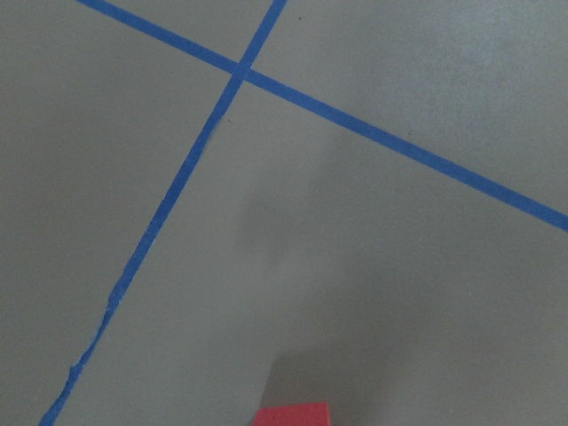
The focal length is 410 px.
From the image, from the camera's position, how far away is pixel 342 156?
0.991ft

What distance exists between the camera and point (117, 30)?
33.1 centimetres

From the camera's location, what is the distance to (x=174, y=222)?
1.019 feet

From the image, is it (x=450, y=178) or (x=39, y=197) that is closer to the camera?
(x=450, y=178)

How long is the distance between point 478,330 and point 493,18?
0.225 metres

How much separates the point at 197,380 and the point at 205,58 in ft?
0.800

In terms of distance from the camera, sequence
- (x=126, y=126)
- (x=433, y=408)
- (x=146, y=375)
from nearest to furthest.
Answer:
(x=433, y=408) → (x=146, y=375) → (x=126, y=126)

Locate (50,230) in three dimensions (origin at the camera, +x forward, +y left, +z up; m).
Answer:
(0.320, 0.183, -0.015)

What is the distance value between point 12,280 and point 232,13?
27.1 centimetres

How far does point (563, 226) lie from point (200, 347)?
269 mm

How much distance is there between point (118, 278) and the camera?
0.311m

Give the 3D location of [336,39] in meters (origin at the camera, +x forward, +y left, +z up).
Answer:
(0.311, -0.040, 0.131)

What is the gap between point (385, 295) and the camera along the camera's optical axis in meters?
0.289

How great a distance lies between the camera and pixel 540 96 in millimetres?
290

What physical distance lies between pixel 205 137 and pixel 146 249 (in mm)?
97

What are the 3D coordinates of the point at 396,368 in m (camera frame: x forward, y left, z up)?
(0.284, -0.078, -0.109)

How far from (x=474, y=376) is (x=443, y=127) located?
0.175 meters

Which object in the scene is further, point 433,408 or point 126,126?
point 126,126

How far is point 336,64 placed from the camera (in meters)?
0.309

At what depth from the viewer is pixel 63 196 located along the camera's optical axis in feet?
1.056

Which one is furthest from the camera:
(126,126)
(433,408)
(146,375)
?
(126,126)

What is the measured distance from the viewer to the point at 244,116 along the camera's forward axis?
1.025 ft
